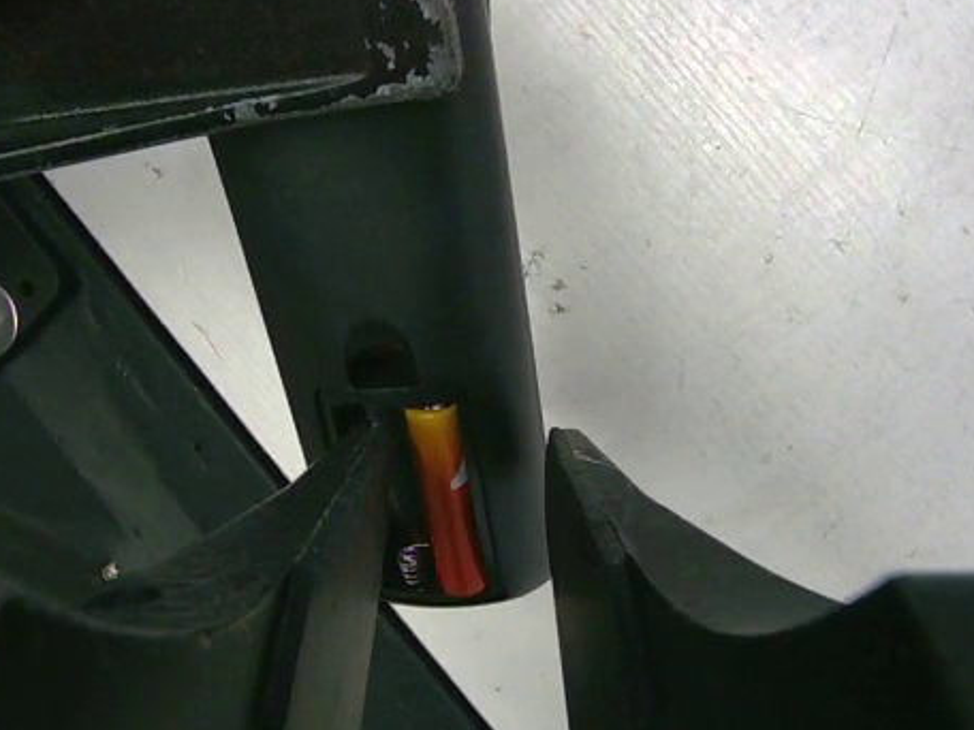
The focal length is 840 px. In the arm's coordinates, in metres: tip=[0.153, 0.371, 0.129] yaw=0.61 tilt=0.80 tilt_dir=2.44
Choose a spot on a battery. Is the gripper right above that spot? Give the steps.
Battery: at (434, 427)
Spot straight below the gripper: (463, 444)
Offset right in the image ≈ -0.004 m
Offset up in the image ≈ 0.004 m
Image right, in the arm's axes = (cos(yaw), sin(yaw)) = (cos(0.61), sin(0.61)) = (0.820, 0.573)
Image up, in the arm's axes = (-sin(yaw), cos(yaw)) = (-0.573, 0.820)
Move = offset right * image right + offset up * image up = -0.004 * (0.820, 0.573) + 0.004 * (-0.573, 0.820) = (-0.006, 0.001) m
Goal = tip + move = (0.153, 0.371) + (-0.006, 0.001) = (0.147, 0.372) m
Distance to move = sqrt((-0.006)^2 + 0.001^2) = 0.006 m
Lined up (within 0.02 m)? 0.006 < 0.02, so yes
